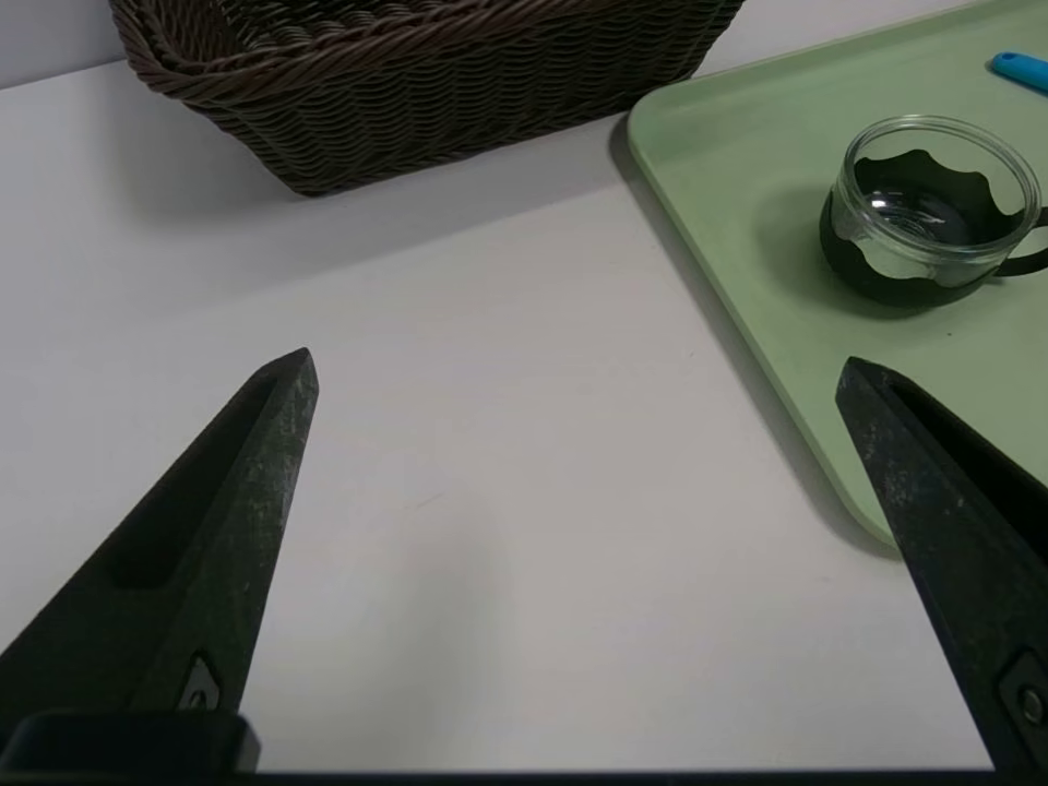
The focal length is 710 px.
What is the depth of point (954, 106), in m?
0.368
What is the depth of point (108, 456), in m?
0.293
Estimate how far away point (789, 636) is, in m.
0.246
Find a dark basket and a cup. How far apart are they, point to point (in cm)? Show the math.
Dark basket: pixel (369, 88), depth: about 29.2 cm
Cup: pixel (931, 211), depth: about 31.8 cm
Difference in the image plane: about 25.4 cm
Depth difference = 31.8 - 29.2 = 2.6 cm
Distance = sqrt(difference in the image plane^2 + depth difference^2) = sqrt(25.4^2 + 2.6^2) = 25.5 cm
